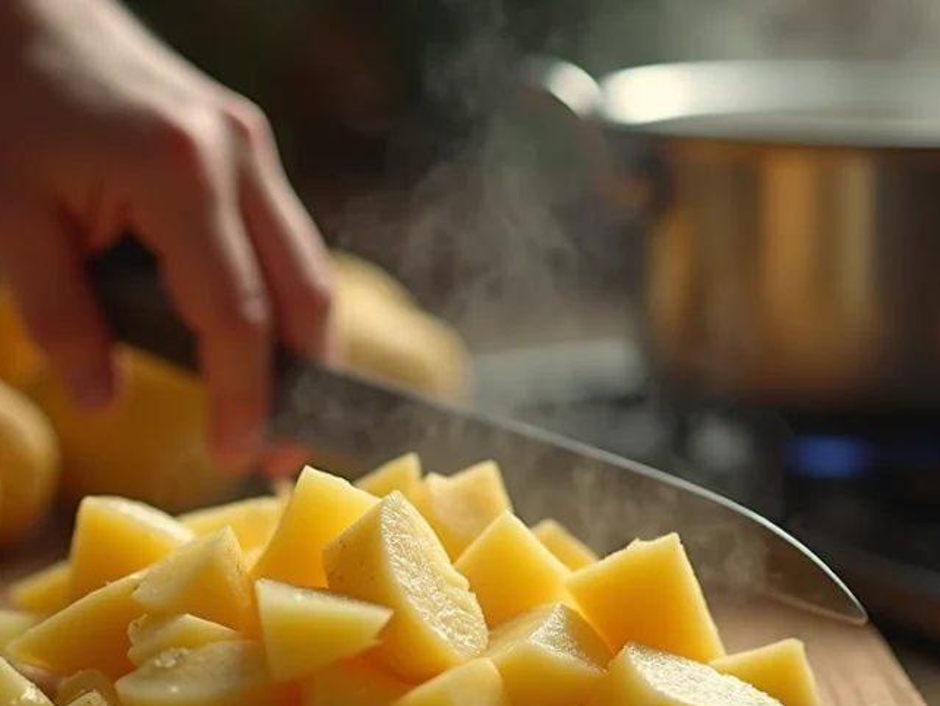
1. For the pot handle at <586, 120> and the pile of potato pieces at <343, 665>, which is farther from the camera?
the pot handle
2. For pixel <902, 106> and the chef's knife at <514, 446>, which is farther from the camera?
pixel <902, 106>
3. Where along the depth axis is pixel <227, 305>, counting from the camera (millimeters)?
Estimated at 780 mm.
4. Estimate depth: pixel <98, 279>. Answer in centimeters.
Looks like 81.1 cm.
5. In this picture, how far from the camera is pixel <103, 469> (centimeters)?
It's roughly 86.4 cm from the lens.
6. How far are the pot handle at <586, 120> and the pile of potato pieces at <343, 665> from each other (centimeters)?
Best guess: 31.6 cm.
